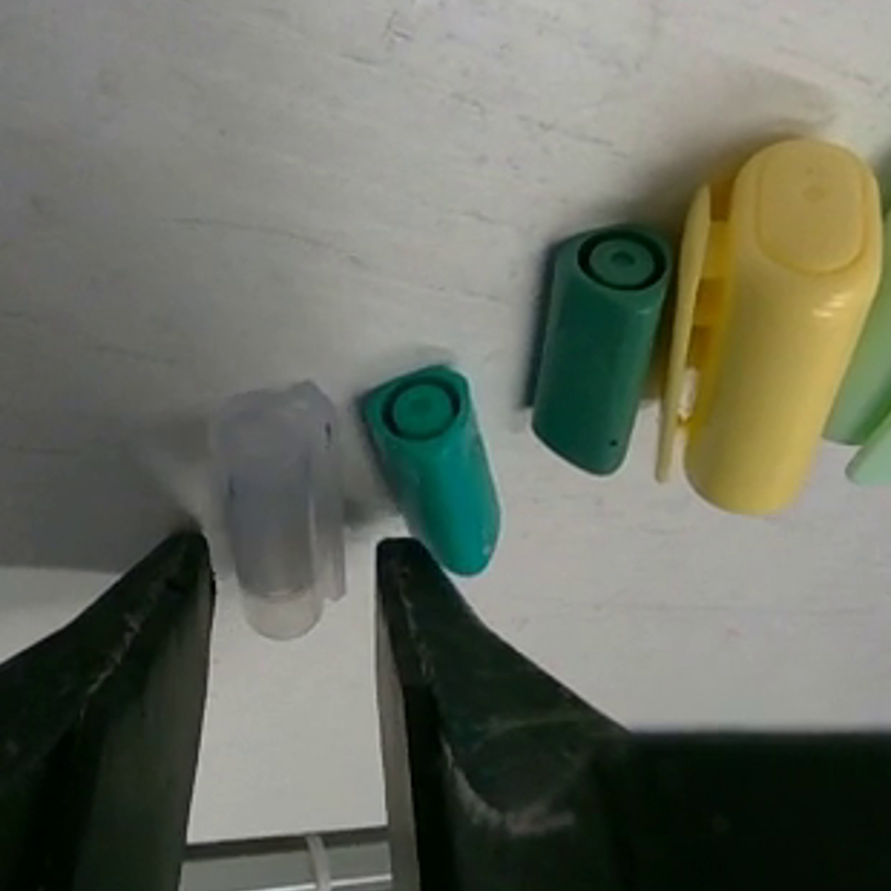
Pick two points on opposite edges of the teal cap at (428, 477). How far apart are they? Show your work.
Real size ≈ 1.3 cm
Opposite edges: (390, 492), (487, 457)
Size in pixels = sqrt((487 - 390)^2 + (492 - 457)^2) = 103 px
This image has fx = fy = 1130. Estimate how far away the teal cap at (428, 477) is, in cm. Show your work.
Distance = focal length * real size / size in pixels = 1130 * 1.3 / 103 = 14.3 cm
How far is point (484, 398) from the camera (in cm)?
13.9
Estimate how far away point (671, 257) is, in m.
0.118
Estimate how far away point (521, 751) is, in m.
0.078
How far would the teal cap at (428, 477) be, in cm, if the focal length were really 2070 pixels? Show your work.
Distance = focal length * real size / size in pixels = 2070 * 1.3 / 103 = 26.1 cm
